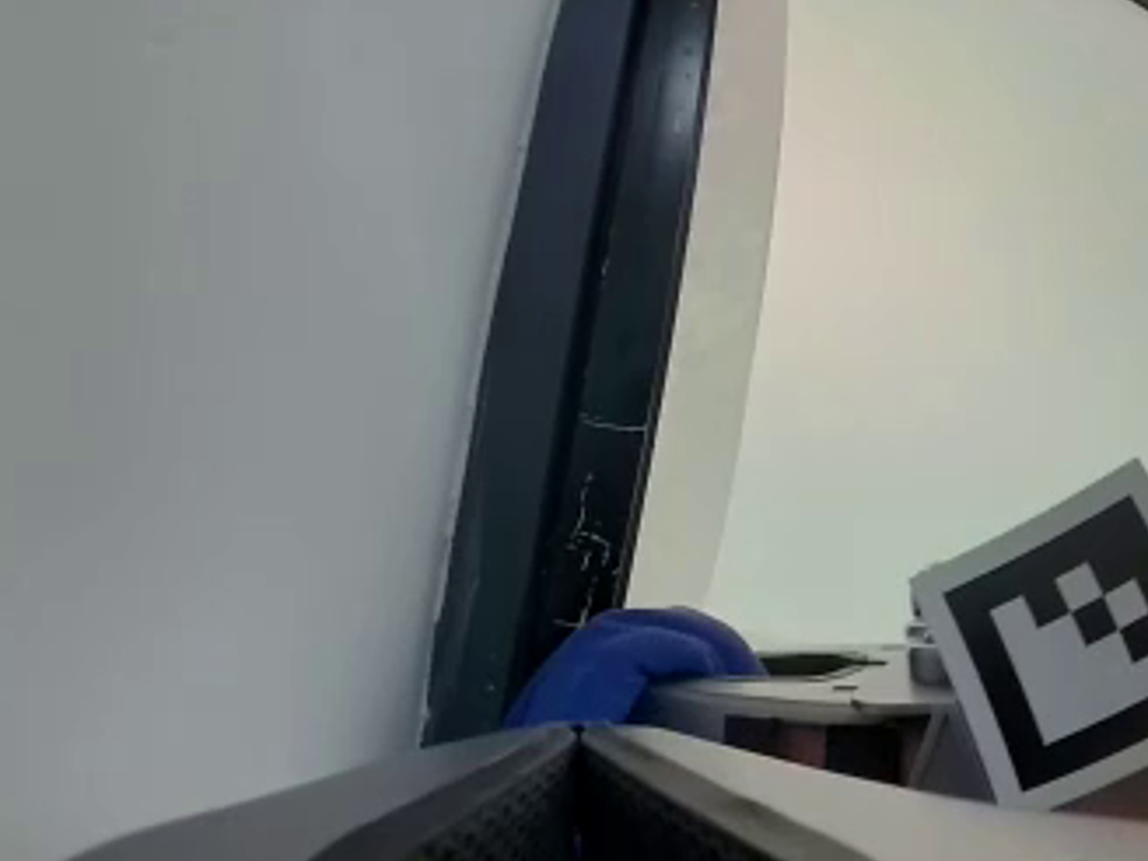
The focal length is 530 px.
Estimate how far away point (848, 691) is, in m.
0.135
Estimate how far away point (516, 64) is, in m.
0.191
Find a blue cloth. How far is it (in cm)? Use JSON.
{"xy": [610, 663], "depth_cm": 16.8}
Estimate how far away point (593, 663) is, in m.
0.167
